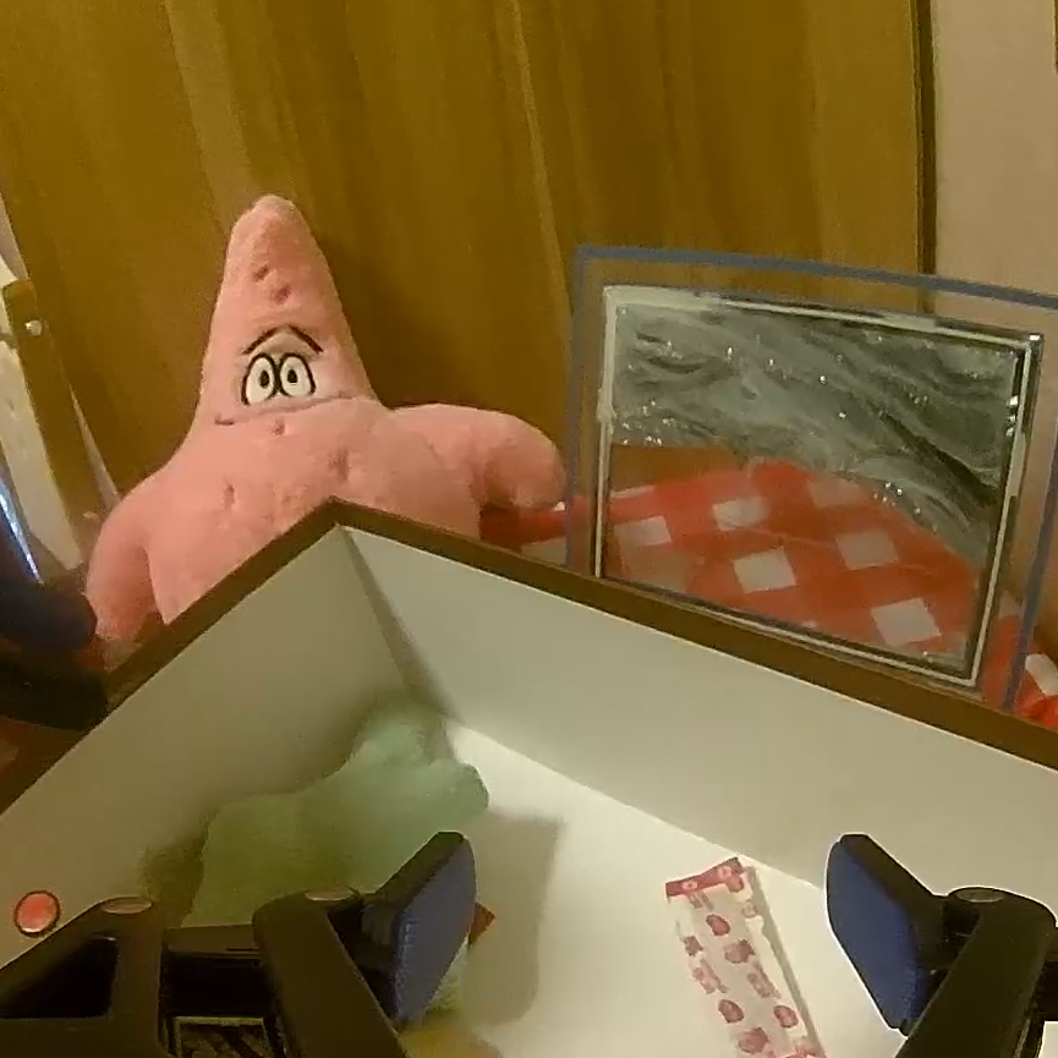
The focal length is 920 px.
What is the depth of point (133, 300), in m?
0.42
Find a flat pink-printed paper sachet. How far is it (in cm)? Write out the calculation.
Pixel: (746, 981)
Opposite edges: (704, 994), (788, 963)
Span in pixels = sqrt((788 - 704)**2 + (994 - 963)**2) = 90 px
True span ~ 3.1 cm
Distance = focal length * true span / span in pixels = 920 * 3.1 / 90 = 31.7 cm
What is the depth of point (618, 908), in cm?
32.8
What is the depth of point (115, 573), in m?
0.39
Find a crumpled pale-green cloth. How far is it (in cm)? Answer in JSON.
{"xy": [336, 828], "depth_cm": 31.2}
